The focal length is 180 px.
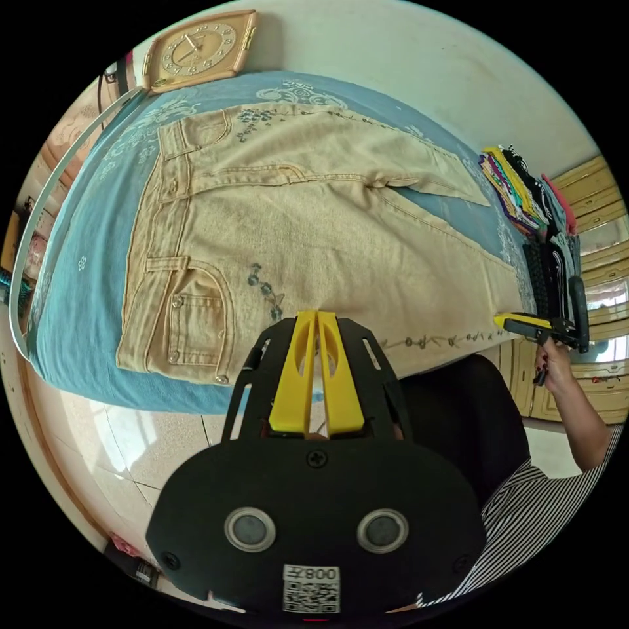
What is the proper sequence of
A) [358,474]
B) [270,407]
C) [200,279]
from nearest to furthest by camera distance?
[358,474] < [270,407] < [200,279]

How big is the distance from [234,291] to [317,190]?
19.2cm

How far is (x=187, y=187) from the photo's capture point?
19.0 centimetres

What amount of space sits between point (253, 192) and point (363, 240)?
174 millimetres

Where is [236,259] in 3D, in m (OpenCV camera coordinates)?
(-0.096, -0.072, 0.200)

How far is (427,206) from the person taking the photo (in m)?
0.324

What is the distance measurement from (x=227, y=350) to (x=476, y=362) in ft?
1.628

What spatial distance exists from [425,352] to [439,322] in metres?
0.064

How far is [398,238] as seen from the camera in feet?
0.875

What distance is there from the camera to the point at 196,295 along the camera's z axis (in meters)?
0.181

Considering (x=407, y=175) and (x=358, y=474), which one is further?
(x=407, y=175)

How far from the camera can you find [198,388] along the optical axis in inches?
7.38

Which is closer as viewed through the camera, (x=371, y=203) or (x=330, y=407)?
(x=330, y=407)

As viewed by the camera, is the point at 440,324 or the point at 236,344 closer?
the point at 236,344

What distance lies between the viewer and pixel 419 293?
0.885 ft

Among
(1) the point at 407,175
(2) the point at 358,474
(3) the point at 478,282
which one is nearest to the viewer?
(2) the point at 358,474

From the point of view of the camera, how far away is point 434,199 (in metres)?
0.338

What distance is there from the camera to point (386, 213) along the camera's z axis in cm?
27.5

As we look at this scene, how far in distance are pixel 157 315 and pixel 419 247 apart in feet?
1.343

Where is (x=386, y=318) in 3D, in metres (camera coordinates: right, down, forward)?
(0.098, -0.002, 0.248)

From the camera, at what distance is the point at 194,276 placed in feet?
0.610

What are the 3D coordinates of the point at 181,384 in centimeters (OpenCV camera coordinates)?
(-16.5, 7.9, 18.1)

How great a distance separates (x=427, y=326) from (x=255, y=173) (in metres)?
0.361
